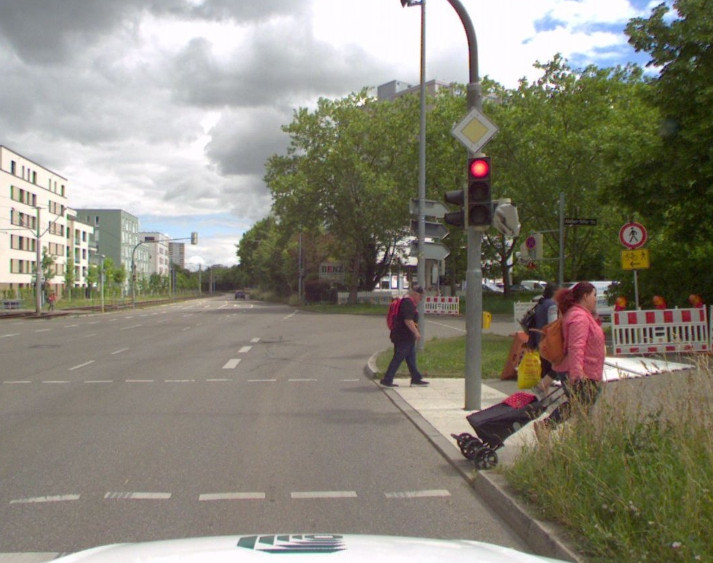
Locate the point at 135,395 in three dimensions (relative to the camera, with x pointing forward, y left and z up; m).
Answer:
(9.11, 3.26, -1.65)

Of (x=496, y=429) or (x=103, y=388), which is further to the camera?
(x=103, y=388)

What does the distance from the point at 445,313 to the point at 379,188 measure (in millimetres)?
8440

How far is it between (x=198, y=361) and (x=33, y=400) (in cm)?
481

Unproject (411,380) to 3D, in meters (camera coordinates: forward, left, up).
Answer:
(10.22, -0.79, -1.52)

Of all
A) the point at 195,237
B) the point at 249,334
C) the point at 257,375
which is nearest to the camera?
the point at 257,375

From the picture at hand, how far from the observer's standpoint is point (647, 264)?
19.3 m

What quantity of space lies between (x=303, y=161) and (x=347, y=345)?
1206 inches

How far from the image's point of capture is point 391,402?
8.79 m

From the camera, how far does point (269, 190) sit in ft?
139

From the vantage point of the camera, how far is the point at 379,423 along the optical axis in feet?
24.6

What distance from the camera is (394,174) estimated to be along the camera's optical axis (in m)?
41.7

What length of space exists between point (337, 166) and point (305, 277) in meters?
11.1

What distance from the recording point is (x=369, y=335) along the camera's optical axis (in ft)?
68.8

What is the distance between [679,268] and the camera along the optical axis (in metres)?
19.3

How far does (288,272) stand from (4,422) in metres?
55.5

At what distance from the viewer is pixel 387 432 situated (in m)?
7.01

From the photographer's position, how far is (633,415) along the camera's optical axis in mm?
4653

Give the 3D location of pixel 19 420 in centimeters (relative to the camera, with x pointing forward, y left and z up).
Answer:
(734, 408, -166)

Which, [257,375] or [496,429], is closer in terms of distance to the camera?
[496,429]

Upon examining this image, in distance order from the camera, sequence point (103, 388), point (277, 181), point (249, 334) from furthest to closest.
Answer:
point (277, 181), point (249, 334), point (103, 388)

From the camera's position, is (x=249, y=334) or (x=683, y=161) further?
(x=249, y=334)

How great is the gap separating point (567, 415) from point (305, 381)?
653 cm
